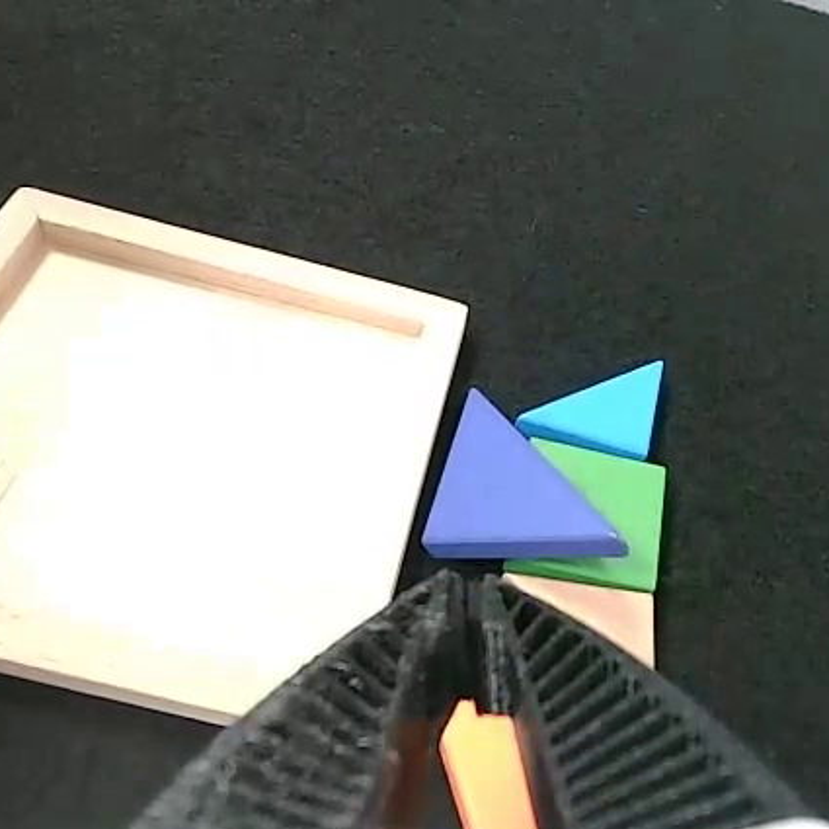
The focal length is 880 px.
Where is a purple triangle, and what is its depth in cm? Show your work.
Position in the image: (506, 506)
Opposite edges: (460, 556), (552, 466)
Apparent size = √((552 − 460)² + (556 − 466)²) = 129 px
Actual size ≈ 3.0 cm
Distance = focal length × actual size / apparent size = 880 × 3.0 / 129 = 20.5 cm
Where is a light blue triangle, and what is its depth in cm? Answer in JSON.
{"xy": [605, 418], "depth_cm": 22.6}
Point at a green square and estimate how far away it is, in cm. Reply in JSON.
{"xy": [623, 488], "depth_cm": 21.6}
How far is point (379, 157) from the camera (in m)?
0.272
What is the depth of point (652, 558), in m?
0.208
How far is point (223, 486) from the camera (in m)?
0.204
